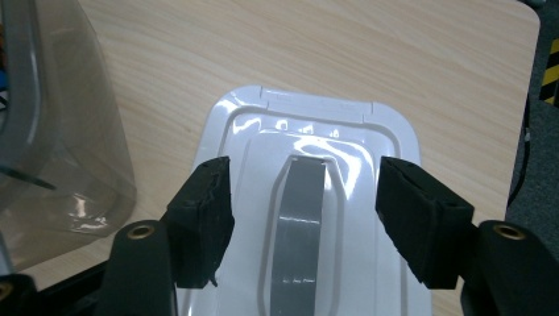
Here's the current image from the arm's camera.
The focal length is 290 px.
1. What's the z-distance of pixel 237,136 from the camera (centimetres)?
22.9 centimetres
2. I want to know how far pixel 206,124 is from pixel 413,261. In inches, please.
7.2 inches
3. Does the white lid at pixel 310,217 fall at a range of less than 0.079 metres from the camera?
no
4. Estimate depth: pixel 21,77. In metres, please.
0.090 metres
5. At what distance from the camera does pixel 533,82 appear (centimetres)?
107.1 centimetres
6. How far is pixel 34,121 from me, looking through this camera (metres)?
0.085 metres
